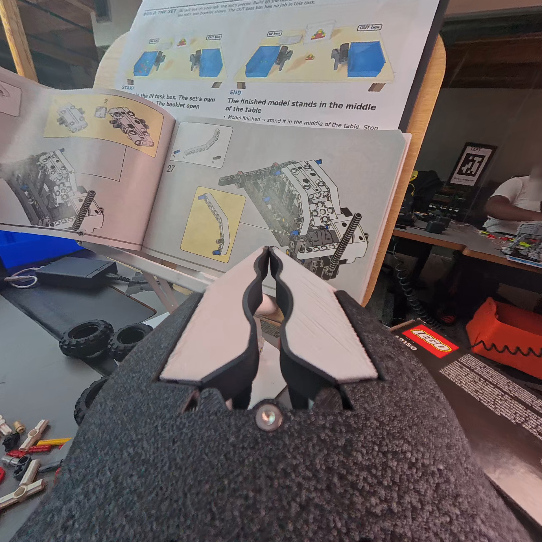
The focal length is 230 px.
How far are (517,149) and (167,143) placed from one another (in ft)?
12.057

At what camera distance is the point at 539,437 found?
0.119 m

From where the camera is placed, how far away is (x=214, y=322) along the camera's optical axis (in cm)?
8.1

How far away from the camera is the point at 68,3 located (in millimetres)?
3961

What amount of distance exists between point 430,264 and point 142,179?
9.532 ft

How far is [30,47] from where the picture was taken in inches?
162.90

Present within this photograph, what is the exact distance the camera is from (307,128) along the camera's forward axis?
165mm

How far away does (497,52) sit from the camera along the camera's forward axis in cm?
235.2

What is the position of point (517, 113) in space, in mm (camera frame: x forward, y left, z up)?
(2335, -2532, 1619)

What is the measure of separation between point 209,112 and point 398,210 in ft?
0.584

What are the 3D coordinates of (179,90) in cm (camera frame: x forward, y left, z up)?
(21.2, 8.5, 16.8)

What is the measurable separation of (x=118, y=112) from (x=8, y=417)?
0.308 metres

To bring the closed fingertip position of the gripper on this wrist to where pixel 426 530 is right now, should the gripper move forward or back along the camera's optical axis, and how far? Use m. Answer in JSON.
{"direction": "back", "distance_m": 0.115}

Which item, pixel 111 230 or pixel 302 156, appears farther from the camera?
pixel 111 230

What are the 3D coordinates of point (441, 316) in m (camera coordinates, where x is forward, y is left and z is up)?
(1.623, -1.216, -0.323)

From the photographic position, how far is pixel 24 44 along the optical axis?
3524 millimetres

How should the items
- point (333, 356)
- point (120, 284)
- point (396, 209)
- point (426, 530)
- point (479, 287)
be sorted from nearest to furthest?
point (426, 530) → point (333, 356) → point (396, 209) → point (120, 284) → point (479, 287)

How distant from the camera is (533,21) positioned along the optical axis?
2.120 metres

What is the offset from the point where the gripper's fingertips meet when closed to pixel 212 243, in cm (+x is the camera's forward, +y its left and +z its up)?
(3.2, 4.7, 0.8)

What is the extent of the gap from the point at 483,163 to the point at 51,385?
257.9 cm

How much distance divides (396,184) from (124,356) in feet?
1.099

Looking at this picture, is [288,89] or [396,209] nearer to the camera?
[396,209]

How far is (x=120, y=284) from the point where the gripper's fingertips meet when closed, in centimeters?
42.1

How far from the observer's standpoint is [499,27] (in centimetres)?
225.0

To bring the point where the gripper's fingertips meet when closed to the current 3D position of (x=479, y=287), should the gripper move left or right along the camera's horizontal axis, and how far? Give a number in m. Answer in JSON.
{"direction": "right", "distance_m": 1.401}

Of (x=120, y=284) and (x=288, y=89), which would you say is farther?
(x=120, y=284)

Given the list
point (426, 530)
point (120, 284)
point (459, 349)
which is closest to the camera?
point (426, 530)
